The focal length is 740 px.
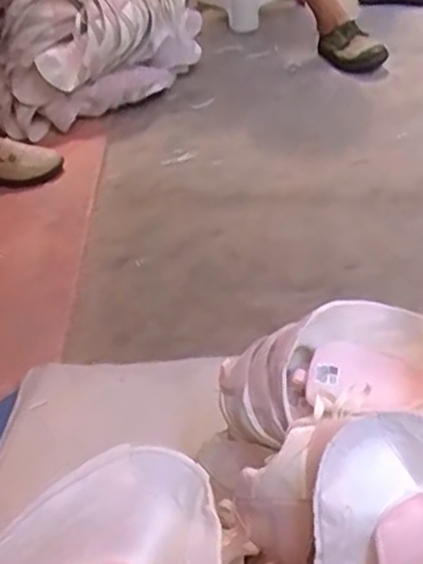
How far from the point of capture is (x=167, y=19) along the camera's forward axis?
1.850m

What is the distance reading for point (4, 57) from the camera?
1.741m

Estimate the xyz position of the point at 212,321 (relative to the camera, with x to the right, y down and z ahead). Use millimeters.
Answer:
(1, 63, 1169)

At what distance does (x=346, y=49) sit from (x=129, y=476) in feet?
5.280

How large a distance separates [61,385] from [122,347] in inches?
4.48

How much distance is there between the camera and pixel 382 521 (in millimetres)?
561

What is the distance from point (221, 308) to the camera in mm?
1183

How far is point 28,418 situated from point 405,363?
0.546 m

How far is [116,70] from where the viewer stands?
1.767m

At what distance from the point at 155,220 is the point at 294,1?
121.4cm

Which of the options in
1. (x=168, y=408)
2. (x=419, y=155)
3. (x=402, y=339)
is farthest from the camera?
(x=419, y=155)

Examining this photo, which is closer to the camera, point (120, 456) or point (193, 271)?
point (120, 456)

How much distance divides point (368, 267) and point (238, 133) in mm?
486

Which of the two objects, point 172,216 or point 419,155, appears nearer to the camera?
point 172,216

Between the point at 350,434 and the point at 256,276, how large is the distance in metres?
0.679

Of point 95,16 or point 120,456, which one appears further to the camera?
point 95,16

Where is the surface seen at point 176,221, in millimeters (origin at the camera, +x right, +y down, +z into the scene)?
(-63, -109, 1358)

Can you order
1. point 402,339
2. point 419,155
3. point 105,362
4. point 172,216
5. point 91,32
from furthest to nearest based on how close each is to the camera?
point 91,32 → point 419,155 → point 172,216 → point 105,362 → point 402,339

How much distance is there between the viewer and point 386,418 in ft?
1.862

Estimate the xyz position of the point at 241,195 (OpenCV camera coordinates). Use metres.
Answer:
(0.055, -0.159, 1.385)

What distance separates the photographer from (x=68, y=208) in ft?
4.811

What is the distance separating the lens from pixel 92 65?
172.2 centimetres

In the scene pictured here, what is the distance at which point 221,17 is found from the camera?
2259mm
